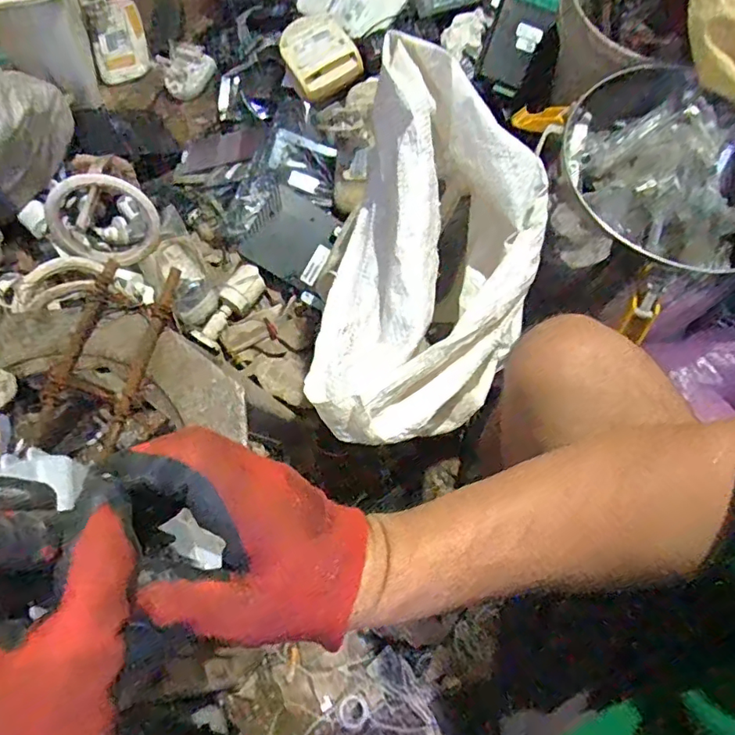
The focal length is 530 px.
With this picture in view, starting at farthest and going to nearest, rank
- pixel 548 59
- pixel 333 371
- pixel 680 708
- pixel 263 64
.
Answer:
pixel 263 64, pixel 548 59, pixel 333 371, pixel 680 708

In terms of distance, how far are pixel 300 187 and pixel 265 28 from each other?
0.392 m

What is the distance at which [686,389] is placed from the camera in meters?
0.672

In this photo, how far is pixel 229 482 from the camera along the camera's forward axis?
0.235 metres

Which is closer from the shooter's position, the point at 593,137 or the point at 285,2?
the point at 593,137

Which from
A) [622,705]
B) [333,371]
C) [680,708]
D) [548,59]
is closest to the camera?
[680,708]

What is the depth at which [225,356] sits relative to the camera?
91.8cm

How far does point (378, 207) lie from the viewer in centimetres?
58.1

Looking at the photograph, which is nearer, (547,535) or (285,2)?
(547,535)

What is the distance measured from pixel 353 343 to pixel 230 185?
649 millimetres

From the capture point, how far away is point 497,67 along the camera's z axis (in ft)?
2.951

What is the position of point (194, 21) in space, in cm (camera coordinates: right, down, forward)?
(-39.0, -78.0, 118.3)

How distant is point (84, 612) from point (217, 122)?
1.106 meters

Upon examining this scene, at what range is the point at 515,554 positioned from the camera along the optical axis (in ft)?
0.927

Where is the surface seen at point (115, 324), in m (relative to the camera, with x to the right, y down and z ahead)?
(-0.272, -0.047, 0.567)

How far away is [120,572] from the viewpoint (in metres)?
0.200

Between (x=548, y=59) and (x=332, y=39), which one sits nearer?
(x=548, y=59)

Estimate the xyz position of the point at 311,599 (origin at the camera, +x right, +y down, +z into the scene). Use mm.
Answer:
(-27, 111, 251)

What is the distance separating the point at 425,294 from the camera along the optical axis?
497 mm

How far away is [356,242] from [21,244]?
2.425 ft

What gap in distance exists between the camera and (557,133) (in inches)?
25.62

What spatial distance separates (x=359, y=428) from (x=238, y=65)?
973mm

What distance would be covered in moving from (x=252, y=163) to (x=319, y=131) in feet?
0.456
